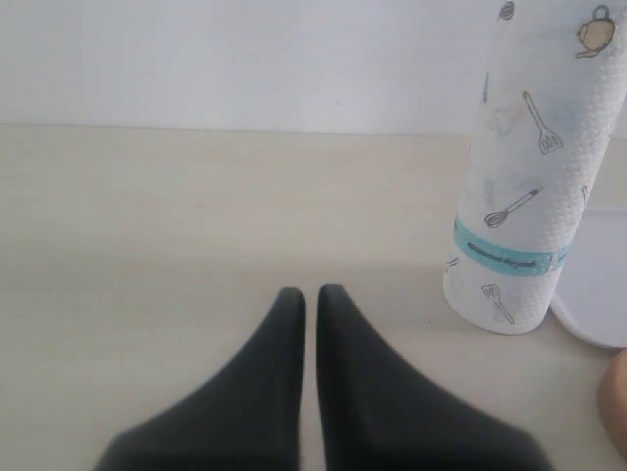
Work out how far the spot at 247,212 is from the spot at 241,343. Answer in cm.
18.2
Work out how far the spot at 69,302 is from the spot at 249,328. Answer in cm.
14.5
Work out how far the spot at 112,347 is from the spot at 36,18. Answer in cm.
47.0
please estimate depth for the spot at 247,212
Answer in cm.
50.7
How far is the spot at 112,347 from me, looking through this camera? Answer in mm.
346
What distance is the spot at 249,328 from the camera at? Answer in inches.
14.4
